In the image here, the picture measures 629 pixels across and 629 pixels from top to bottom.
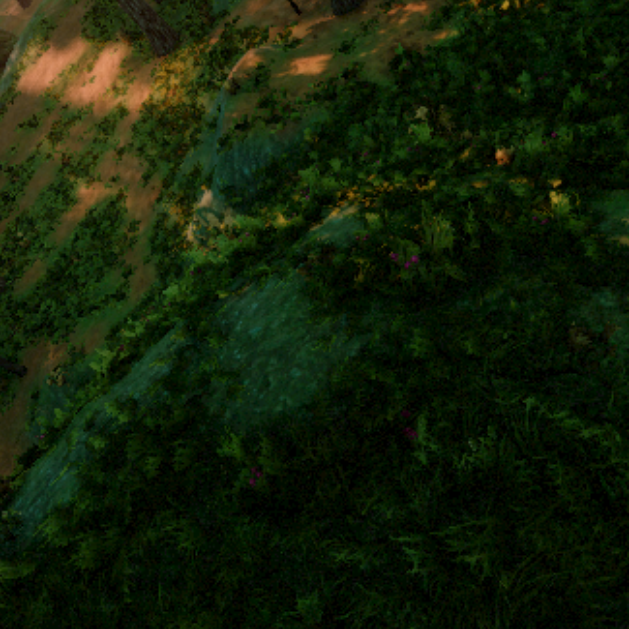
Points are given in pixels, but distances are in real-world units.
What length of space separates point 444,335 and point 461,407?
0.71 m

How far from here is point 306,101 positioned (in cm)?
1421

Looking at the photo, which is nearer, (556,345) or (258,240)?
(556,345)

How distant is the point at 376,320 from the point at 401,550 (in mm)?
1520

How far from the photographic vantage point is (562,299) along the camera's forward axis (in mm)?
4021

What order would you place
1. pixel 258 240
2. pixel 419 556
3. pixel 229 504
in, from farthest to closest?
pixel 258 240
pixel 229 504
pixel 419 556

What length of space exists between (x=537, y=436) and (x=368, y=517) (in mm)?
976

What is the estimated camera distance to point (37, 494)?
549 cm

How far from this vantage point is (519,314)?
393 cm

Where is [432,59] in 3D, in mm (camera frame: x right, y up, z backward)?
(2443, 5282, -12031)

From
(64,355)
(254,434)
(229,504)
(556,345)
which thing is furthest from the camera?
(64,355)

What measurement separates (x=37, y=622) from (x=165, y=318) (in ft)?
12.4

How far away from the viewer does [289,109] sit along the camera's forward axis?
47.1 ft

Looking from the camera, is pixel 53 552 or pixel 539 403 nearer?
pixel 539 403

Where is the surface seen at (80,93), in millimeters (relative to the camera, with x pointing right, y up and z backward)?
(-10798, 10261, -27658)

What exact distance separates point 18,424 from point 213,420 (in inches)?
627

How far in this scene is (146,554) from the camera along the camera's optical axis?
3.99 metres

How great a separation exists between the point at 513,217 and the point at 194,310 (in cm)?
323

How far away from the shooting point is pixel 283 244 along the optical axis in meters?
6.81

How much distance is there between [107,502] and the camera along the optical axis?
4.53m

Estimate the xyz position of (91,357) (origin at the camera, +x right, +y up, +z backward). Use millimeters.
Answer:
(-6024, -1024, -17432)

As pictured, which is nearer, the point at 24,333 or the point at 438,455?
the point at 438,455

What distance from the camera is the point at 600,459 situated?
3114 millimetres
